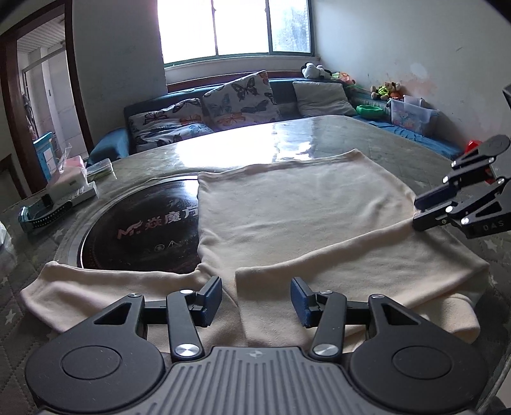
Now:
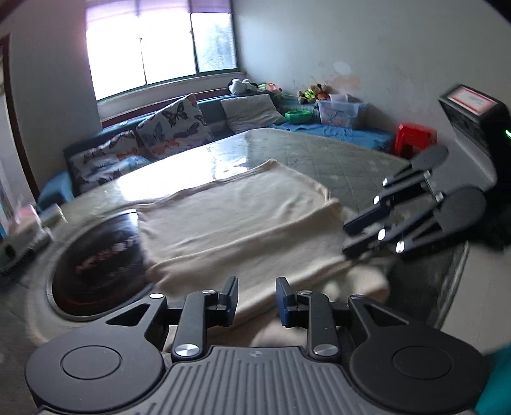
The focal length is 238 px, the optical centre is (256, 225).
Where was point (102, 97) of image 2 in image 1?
[169, 61]
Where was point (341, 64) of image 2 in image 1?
[418, 65]
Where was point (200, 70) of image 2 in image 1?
[274, 49]
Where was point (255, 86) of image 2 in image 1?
[329, 73]
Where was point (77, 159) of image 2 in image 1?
[138, 118]
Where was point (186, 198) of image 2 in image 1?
[258, 174]
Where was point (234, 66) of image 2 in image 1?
[308, 50]
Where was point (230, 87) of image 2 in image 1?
[303, 70]
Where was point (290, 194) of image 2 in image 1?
[377, 193]
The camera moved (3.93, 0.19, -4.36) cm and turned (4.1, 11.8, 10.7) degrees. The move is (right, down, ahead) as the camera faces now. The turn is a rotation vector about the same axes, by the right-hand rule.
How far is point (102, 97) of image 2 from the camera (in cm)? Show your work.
Same point in image 1: (169, 61)
Lens distortion: too large to triangulate
Depth by eye ~ 199.4 cm
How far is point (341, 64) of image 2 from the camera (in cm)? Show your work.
Same point in image 1: (418, 65)
Lens distortion: too large to triangulate
Depth by eye ~ 180.2 cm
